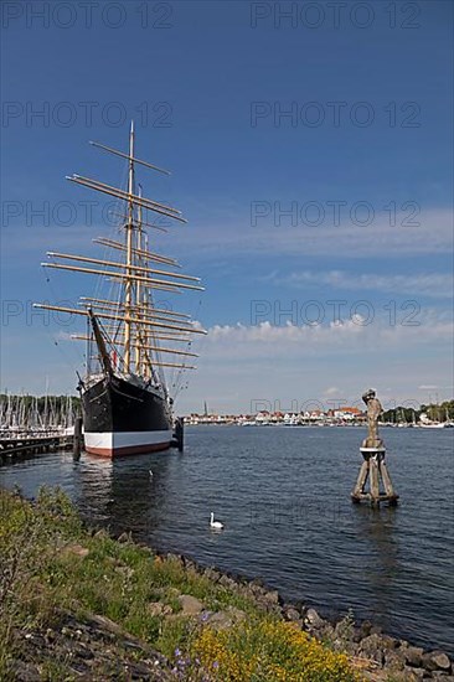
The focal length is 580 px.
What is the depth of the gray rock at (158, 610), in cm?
862.5
